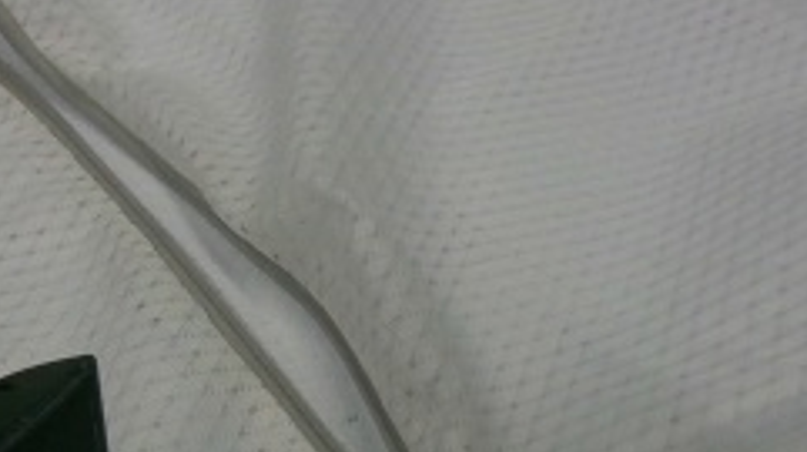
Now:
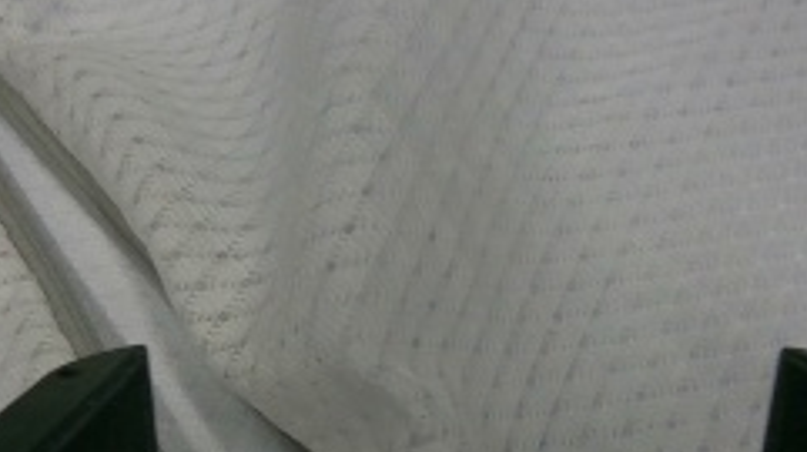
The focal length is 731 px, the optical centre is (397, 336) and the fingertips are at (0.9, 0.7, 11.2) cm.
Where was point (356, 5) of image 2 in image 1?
[309, 35]
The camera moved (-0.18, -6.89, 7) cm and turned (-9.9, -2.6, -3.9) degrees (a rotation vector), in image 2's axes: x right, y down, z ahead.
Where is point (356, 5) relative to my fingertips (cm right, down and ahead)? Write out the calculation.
In image 1: (309, 35)
Lens distortion: small
Without the rotation = (309, 35) rotated by (9.9, 2.6, 3.9) degrees = (363, -129)
Parallax in y = -129 - 5 = -134 px
Pixels from centre = -129 - 336 = -465 px
Depth = (focal length * move down - pixels from centre * move ahead) / parallax = (731 * (-6.89) - (-465) * 7) / (-134) = (-5036.59 - (-3255)) / (-134) = -1781.59 / (-134) = 13.3 cm
Right of the camera = (x - centre x) * depth / focal length = (356 - 397) * 13.3 / 731 = -0.7 cm
Down from the camera = (y - centre y) * depth / focal length = (5 - 336) * 13.3 / 731 = -6.0 cm
From the fingertips = (right, down, depth) - fingertips = (-0.7, -6.0, 13.3) - (0.9, 0.7, 11.2) = (-1.6, -6.7, 2.1) cm
Between the fingers? no
